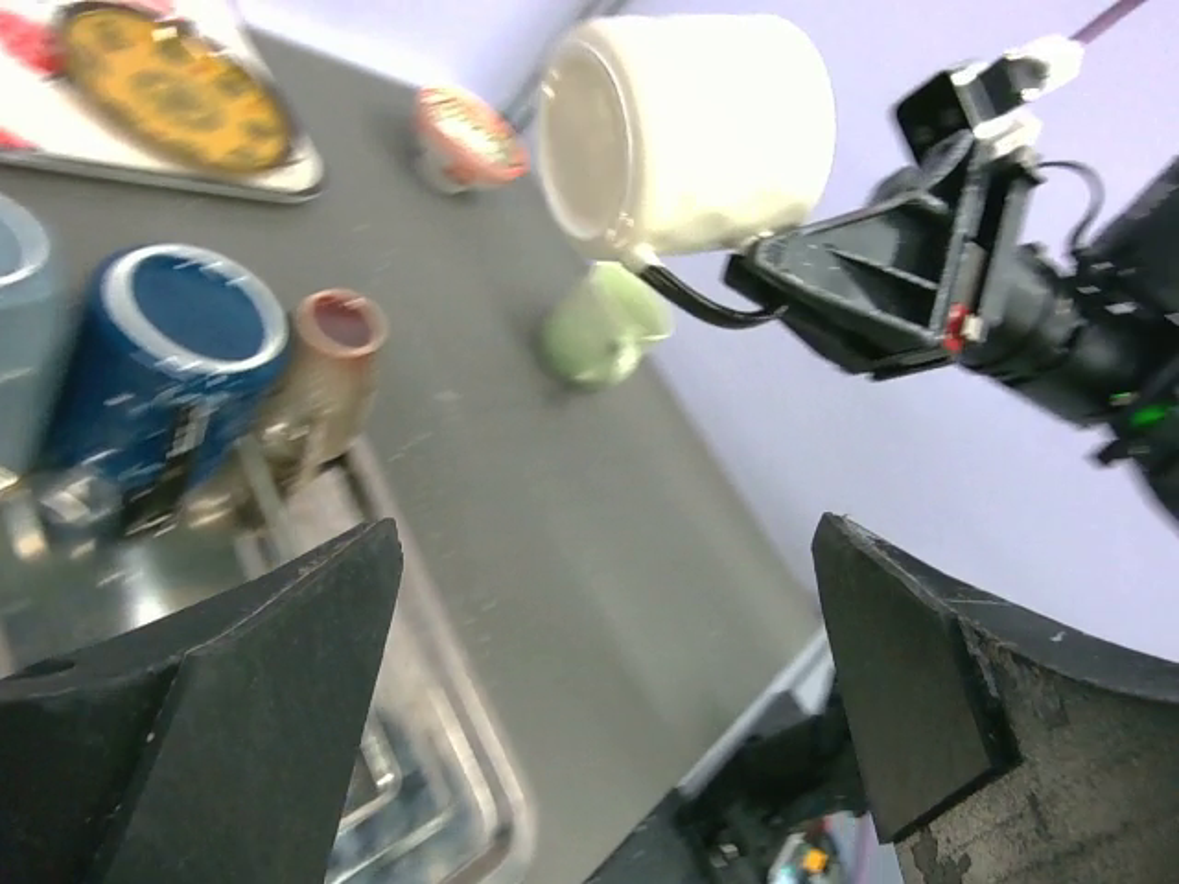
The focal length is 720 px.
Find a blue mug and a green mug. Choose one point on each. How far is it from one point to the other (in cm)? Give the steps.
Blue mug: at (181, 339), depth ≈ 29.9 cm
Green mug: at (599, 332), depth ≈ 60.7 cm
Gap across the image ≈ 18.2 cm
Depth gap = 60.7 - 29.9 = 30.8 cm
Total distance = √(gap across the image² + depth gap²) = √(18.2² + 30.8²) = 35.8 cm
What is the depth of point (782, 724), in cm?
57.5
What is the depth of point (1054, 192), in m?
0.632
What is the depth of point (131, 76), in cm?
47.6
